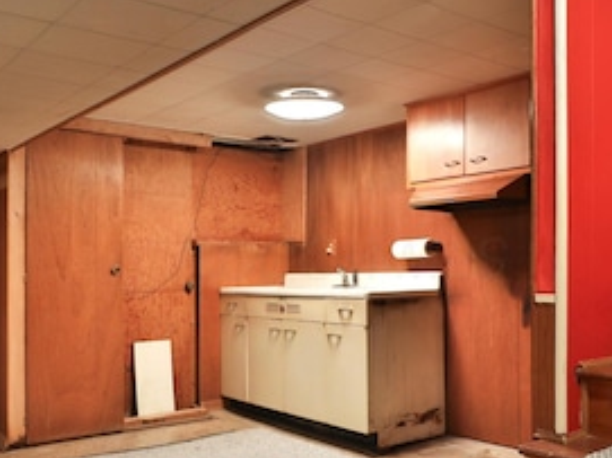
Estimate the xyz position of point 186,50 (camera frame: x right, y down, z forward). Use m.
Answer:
(-0.43, -0.66, 2.49)

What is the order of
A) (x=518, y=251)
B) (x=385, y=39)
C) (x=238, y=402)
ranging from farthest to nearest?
1. (x=238, y=402)
2. (x=518, y=251)
3. (x=385, y=39)

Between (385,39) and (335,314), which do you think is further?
(335,314)

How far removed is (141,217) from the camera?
17.0ft

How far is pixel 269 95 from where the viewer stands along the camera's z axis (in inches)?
162

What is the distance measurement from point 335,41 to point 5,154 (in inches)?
100

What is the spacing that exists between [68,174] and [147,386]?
1667 mm

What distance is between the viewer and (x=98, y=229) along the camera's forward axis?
4714 millimetres

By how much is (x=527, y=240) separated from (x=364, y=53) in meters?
1.55

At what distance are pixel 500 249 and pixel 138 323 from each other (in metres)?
2.81

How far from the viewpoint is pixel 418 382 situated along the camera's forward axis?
13.7 feet

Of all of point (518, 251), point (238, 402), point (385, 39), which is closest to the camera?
point (385, 39)

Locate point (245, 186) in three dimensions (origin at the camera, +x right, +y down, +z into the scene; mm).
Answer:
(-505, -363, 5726)

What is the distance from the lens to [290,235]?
5.78 metres

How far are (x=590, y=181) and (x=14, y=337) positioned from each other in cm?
375

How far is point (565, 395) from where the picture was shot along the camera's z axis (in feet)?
6.35

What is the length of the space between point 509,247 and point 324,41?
69.7 inches

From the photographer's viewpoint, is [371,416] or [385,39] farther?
[371,416]

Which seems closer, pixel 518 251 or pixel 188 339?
pixel 518 251

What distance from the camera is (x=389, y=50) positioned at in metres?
3.24

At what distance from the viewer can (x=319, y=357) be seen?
434 centimetres

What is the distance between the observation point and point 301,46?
3207 millimetres

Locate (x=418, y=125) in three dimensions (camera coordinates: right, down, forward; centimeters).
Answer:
(75, -67, 422)
